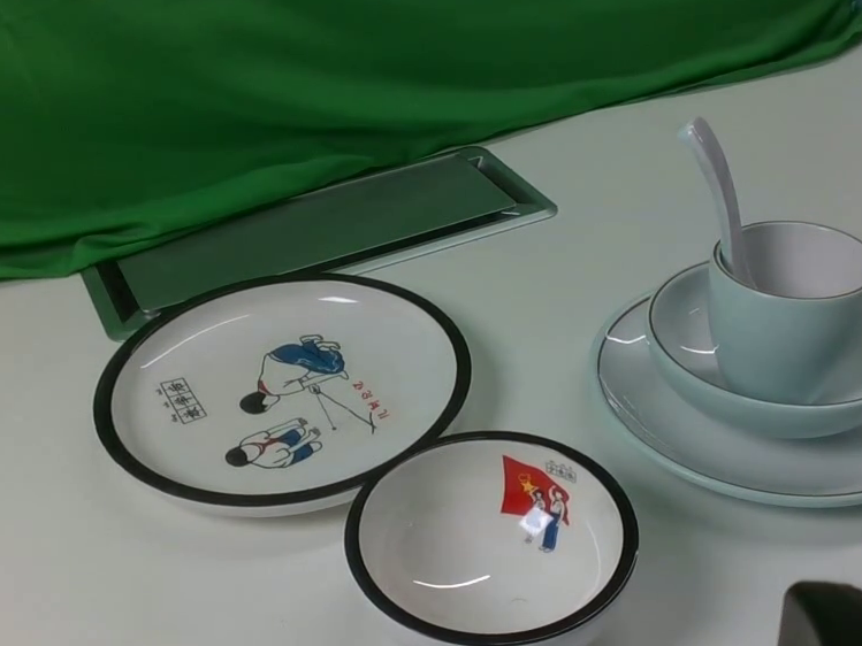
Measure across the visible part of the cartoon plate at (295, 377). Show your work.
True size ≈ 18.9 cm
Edges: (95, 413), (469, 379)
Size in pixels = √((469 − 95)² + (413 − 379)²) = 376 px
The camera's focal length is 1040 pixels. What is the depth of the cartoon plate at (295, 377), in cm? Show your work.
Depth = focal length × true size ÷ size in pixels = 1040 × 18.9 ÷ 376 = 52.3 cm
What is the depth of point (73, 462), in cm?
53.0
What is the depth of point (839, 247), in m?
0.50
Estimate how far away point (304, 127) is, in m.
0.72
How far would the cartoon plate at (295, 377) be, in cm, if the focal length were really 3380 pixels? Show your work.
Depth = focal length × true size ÷ size in pixels = 3380 × 18.9 ÷ 376 = 169.9 cm
